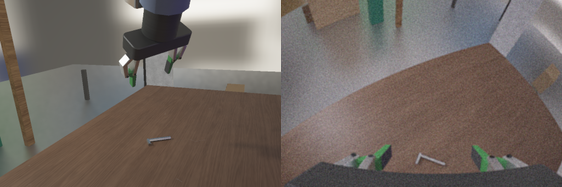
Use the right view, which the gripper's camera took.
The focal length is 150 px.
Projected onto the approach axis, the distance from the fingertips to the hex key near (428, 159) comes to 135 mm.
